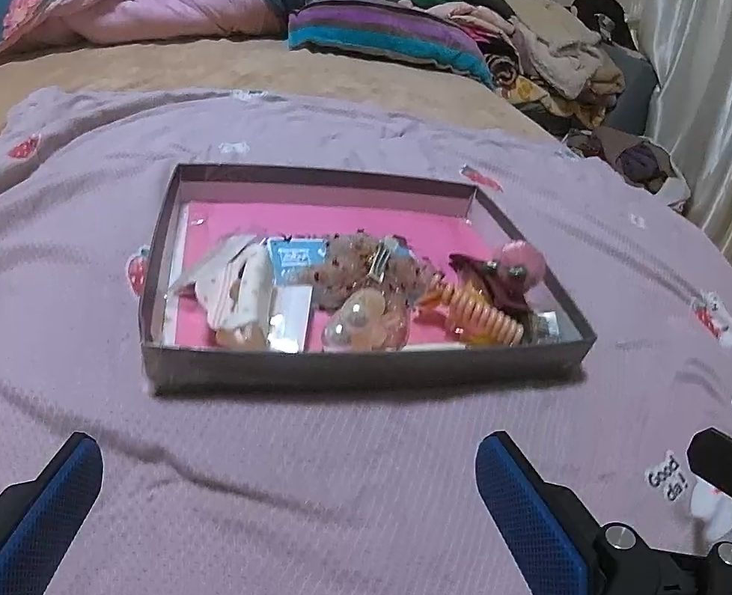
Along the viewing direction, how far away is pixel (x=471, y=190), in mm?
474 mm.
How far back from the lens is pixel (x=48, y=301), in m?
0.259 m.
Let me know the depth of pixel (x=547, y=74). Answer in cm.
161.1 cm.
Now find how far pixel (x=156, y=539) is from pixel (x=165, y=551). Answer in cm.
0.8 cm.
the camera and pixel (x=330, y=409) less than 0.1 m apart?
No.
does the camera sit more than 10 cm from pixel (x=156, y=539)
Yes.
